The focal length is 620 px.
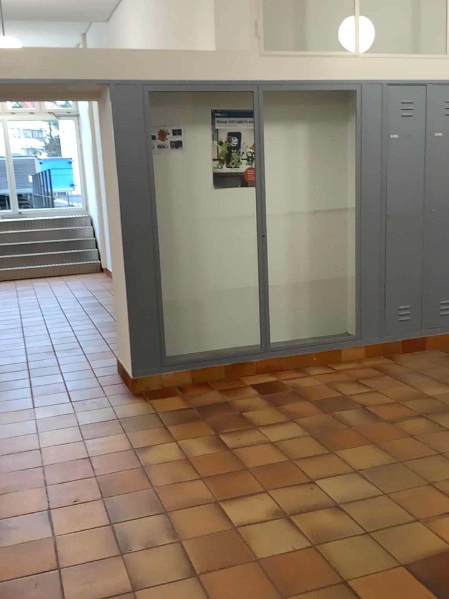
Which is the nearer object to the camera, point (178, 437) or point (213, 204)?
point (178, 437)

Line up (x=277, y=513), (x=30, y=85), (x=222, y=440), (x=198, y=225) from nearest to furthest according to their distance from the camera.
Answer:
(x=277, y=513) → (x=222, y=440) → (x=30, y=85) → (x=198, y=225)

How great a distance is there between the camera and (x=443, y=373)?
4.59 meters

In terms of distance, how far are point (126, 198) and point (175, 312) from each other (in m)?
1.07

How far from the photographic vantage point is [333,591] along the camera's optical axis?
2.27 metres

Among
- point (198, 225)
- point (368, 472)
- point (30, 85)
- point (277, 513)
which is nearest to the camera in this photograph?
point (277, 513)

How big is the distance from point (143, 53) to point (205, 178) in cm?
105

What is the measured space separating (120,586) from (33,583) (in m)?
0.34

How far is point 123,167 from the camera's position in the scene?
425cm

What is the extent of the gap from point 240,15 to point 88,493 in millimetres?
3313

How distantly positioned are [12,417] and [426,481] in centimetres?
261

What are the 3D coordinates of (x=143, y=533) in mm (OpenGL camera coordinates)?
(-350, -1015, -2682)

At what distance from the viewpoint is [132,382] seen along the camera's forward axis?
460 centimetres

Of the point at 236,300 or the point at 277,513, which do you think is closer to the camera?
the point at 277,513

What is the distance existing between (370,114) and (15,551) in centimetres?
400

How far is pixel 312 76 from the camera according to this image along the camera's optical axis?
4573mm

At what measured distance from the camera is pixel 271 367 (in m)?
4.85

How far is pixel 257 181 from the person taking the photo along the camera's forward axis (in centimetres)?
457

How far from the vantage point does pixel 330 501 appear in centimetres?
289

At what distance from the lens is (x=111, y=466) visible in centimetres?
333

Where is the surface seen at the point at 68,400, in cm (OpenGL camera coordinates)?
(-111, -71, -437)

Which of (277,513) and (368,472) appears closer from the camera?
(277,513)

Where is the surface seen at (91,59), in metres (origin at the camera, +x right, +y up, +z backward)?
(-0.88, 1.59, -4.08)
